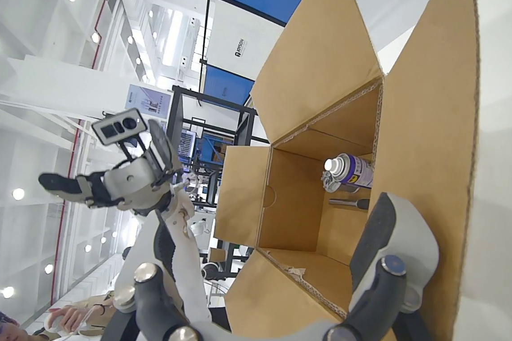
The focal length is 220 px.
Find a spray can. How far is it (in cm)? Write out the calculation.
Position in the image: (348, 169)
Endpoints: (346, 184), (351, 155)
Size in pixels = sqrt((351 - 346)^2 + (184 - 155)^2) = 29 px
True size ≈ 4.6 cm
Depth = focal length * true size / size in pixels = 220 * 4.6 / 29 = 34.9 cm
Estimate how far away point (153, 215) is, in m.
0.11
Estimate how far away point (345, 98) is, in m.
0.25
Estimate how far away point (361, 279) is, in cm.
8.0
